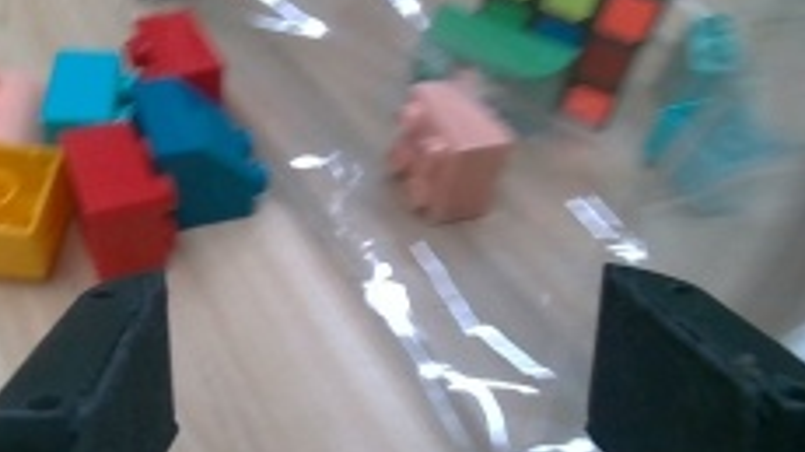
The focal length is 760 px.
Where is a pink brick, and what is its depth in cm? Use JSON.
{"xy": [449, 148], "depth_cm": 21.7}
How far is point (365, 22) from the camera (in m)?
0.306
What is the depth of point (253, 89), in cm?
27.2
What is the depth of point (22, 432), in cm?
6.7
